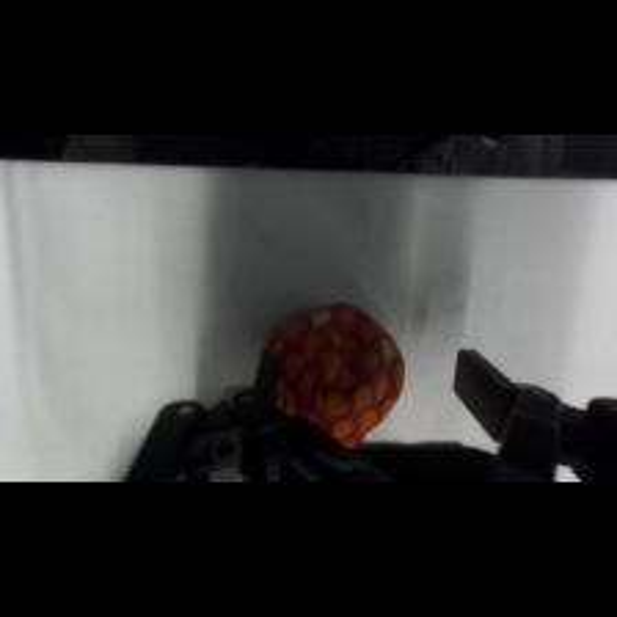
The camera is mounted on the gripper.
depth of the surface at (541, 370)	22 cm
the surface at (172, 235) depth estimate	18 cm
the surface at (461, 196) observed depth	19 cm
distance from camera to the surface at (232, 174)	18 cm
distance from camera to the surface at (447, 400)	21 cm
